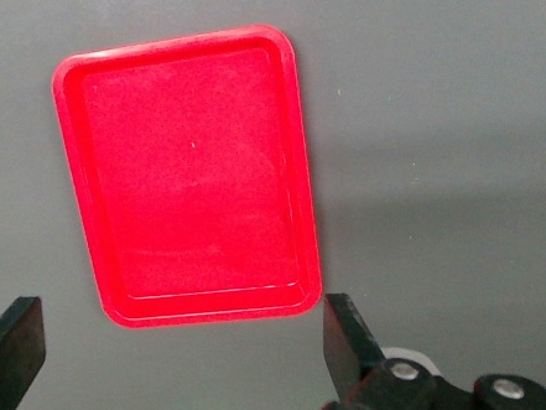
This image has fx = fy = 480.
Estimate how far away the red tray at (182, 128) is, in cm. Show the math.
True size ≈ 33.1 cm
Edge pixels: (168, 40), (214, 320)
Apparent size = √((214 − 168)² + (320 − 40)²) = 284 px
Distance = focal length × true size / apparent size = 480 × 33.1 / 284 = 55.9 cm
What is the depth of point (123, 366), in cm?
63.0
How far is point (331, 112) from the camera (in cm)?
52.7
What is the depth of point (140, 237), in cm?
58.2
